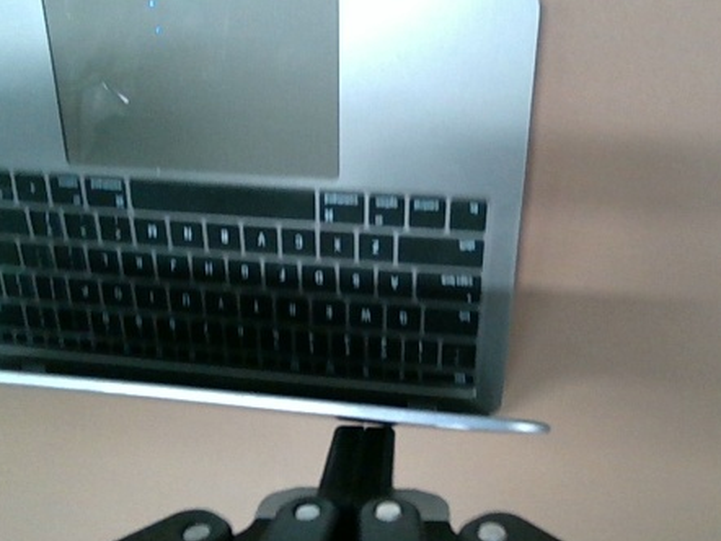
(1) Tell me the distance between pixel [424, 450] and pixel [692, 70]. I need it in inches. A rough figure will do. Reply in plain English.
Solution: Pixel [424, 450] and pixel [692, 70] are 9 in apart.
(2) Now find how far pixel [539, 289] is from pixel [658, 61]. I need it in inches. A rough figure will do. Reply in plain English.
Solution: Going straight from pixel [658, 61] to pixel [539, 289] covers 5 in.
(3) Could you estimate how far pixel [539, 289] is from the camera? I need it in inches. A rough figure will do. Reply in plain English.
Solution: Looking through the camera, pixel [539, 289] is about 12 in away.
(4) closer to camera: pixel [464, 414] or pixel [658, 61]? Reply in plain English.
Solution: Between pixel [464, 414] and pixel [658, 61], the one that comes first in depth is pixel [658, 61].
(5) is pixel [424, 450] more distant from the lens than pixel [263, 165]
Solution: Yes
